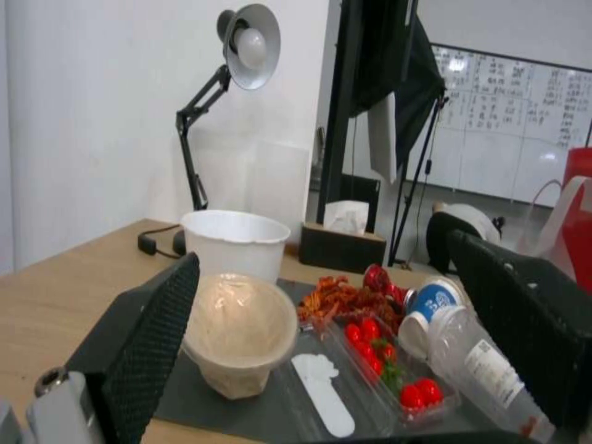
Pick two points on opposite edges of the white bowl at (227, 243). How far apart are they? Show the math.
Actual size ≈ 18.4 cm
Edge pixels: (185, 239), (284, 250)
Size in pixels = √((284 − 185)² + (250 − 239)²) = 100 px
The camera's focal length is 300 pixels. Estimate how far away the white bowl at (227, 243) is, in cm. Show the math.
Depth = focal length × actual size / size in pixels = 300 × 18.4 / 100 = 55.2 cm
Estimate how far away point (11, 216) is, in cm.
86.5
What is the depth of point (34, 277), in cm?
49.7
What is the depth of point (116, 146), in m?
0.876
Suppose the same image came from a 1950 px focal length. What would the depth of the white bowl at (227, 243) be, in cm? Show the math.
Depth = focal length × actual size / size in pixels = 1950 × 18.4 / 100 = 358.8 cm
